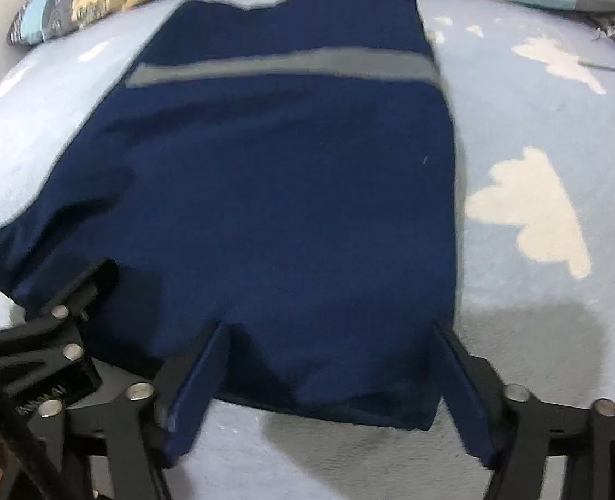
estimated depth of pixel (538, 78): 25.2cm.
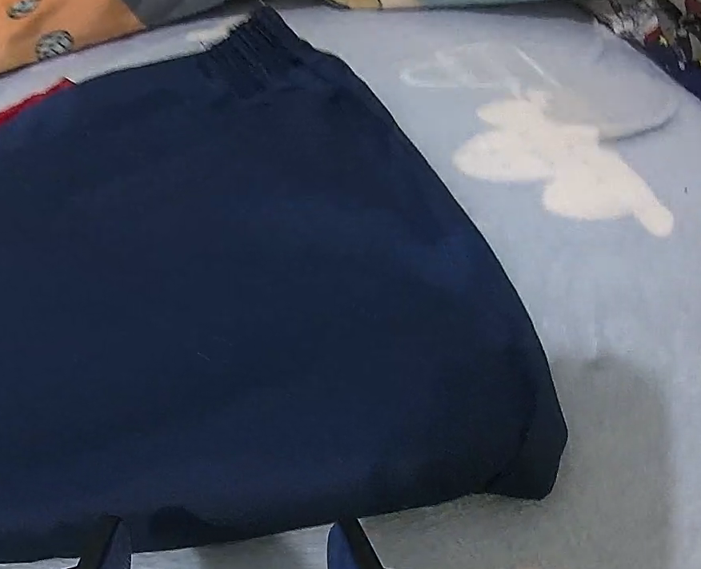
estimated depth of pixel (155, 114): 27.9cm.
